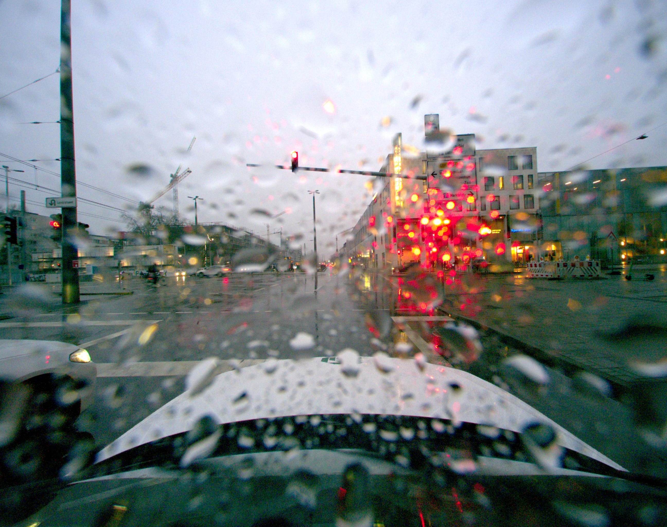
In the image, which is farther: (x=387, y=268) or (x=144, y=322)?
(x=387, y=268)

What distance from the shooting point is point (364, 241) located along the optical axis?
5672 centimetres

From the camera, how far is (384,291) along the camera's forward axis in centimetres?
5200

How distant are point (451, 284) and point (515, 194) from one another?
615cm

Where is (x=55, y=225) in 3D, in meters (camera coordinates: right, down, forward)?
(-11.41, -1.47, 10.08)

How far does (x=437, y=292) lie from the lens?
36.3 feet

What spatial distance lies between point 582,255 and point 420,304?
13.0m

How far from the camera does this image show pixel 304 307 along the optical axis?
8422 mm

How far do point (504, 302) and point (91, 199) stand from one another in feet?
53.5

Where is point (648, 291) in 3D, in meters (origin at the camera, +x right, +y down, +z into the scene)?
(10.66, 1.00, 8.57)

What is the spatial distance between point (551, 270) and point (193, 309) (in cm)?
1924

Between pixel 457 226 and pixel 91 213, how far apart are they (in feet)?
165

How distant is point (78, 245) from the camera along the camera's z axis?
10.4 meters

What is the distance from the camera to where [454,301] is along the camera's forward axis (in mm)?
8890

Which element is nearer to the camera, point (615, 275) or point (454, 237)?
point (615, 275)

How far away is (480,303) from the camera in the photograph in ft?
27.2

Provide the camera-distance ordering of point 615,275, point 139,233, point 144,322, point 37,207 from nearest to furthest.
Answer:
1. point 144,322
2. point 37,207
3. point 615,275
4. point 139,233

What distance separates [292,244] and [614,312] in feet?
120

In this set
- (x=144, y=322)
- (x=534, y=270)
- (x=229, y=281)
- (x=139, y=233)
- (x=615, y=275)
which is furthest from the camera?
(x=139, y=233)

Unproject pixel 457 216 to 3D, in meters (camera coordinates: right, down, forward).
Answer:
(21.40, -8.05, 44.69)

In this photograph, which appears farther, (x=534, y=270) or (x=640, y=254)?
(x=640, y=254)

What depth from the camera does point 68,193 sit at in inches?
394

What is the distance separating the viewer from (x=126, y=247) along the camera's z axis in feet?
218
